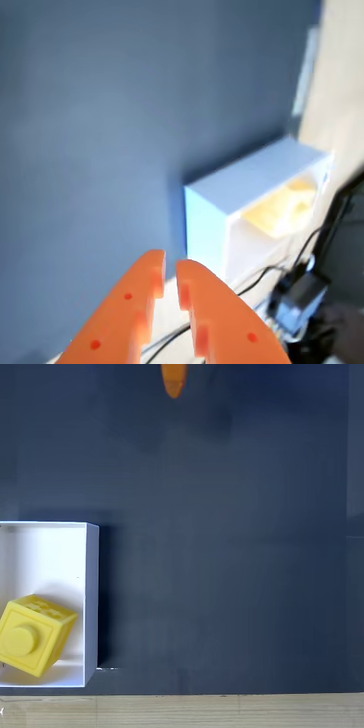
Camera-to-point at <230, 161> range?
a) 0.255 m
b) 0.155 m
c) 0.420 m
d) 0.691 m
a) 0.255 m

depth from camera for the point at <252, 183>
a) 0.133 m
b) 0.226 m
b) 0.226 m

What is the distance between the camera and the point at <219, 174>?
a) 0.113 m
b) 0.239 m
b) 0.239 m

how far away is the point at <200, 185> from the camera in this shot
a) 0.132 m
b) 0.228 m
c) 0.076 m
b) 0.228 m

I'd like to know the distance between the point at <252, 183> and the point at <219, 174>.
0.029 m

